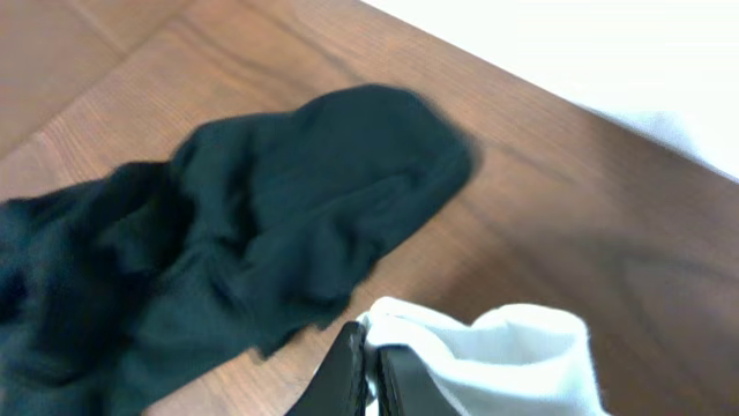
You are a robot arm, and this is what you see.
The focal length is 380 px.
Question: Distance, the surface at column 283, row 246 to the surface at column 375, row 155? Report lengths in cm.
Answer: Estimated: 9.6 cm.

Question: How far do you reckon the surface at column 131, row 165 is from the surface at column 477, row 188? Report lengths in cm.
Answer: About 26.9 cm, straight-line.

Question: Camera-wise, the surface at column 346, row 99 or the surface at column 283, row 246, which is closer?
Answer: The surface at column 283, row 246 is closer.

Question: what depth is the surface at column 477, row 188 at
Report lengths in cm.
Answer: Its depth is about 29.1 cm.

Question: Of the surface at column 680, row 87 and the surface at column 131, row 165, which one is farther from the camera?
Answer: the surface at column 131, row 165

